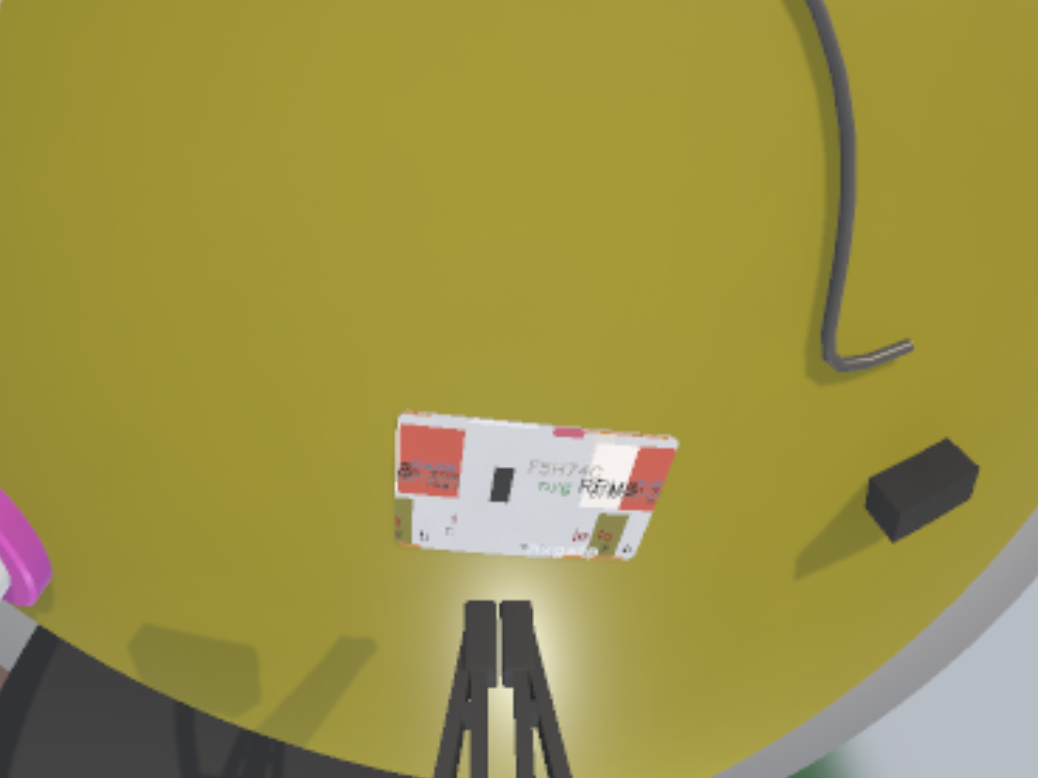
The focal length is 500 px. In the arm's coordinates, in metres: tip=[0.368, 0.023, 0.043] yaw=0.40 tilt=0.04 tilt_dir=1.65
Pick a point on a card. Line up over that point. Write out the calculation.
Card: at (526, 486)
Spot straight below the gripper: (493, 478)
Error right in the picture ~ 0.011 m
Error up in the picture ~ -0.003 m
Picture right, in the arm's axes = (cos(yaw), sin(yaw)) = (cos(0.40), sin(0.40)) = (0.921, 0.389)
Picture up, in the arm's axes = (-sin(yaw), cos(yaw)) = (-0.389, 0.921)
Move = error right * picture right + error up * picture up = 0.011 * (0.921, 0.389) + (-0.003) * (-0.389, 0.921) = (0.011, 0.002) m
Goal = tip + move = (0.368, 0.023) + (0.011, 0.002) = (0.379, 0.025) m
Length of the move = sqrt(0.011**2 + 0.002**2) = 0.011 m
Lined up before moving (within 0.02 m)? 0.011 < 0.02, so yes
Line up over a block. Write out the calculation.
Block: at (920, 489)
Spot straight below the gripper: (493, 478)
Error right in the picture ~ 0.167 m
Error up in the picture ~ -0.008 m
Picture right, in the arm's axes = (cos(yaw), sin(yaw)) = (cos(0.40), sin(0.40)) = (0.921, 0.389)
Picture up, in the arm's axes = (-sin(yaw), cos(yaw)) = (-0.389, 0.921)
Move = error right * picture right + error up * picture up = 0.167 * (0.921, 0.389) + (-0.008) * (-0.389, 0.921) = (0.157, 0.058) m
Goal = tip + move = (0.368, 0.023) + (0.157, 0.058) = (0.525, 0.081) m
Length of the move = sqrt(0.157**2 + 0.058**2) = 0.167 m
Lined up before moving (within 0.02 m)? 0.167 >= 0.02, so no
